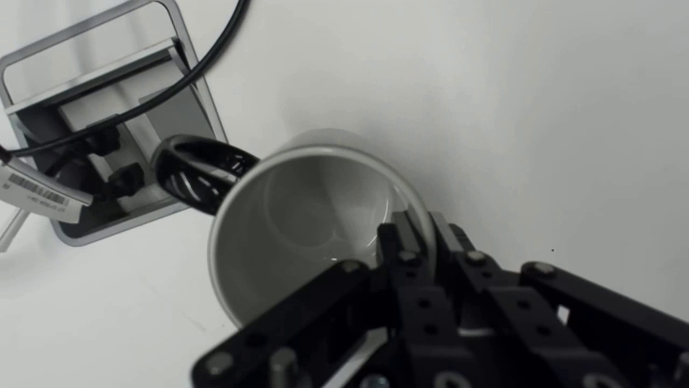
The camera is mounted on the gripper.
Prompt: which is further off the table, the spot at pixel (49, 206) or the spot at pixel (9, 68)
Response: the spot at pixel (49, 206)

